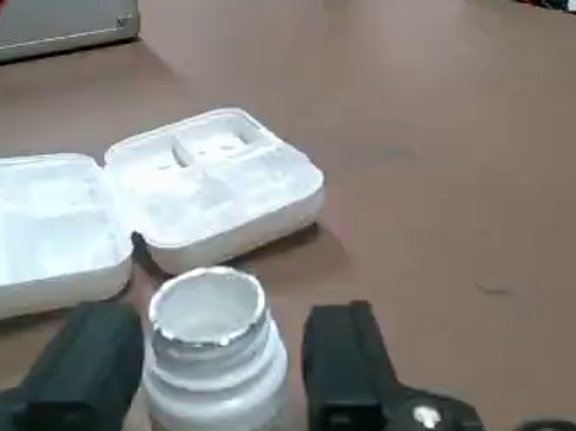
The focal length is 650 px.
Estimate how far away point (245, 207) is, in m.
0.251
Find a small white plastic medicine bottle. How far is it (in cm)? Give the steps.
Location: (209, 428)
Edges: (149, 398), (287, 391)
Size in pixels = sqrt((287 - 149)^2 + (398 - 391)^2) = 138 px
Actual size: about 3.0 cm
Depth = focal length * actual size / size in pixels = 650 * 3.0 / 138 = 14.1 cm
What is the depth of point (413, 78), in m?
0.437
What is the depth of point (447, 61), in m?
0.467
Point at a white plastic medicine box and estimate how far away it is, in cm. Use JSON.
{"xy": [106, 209], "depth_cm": 27.0}
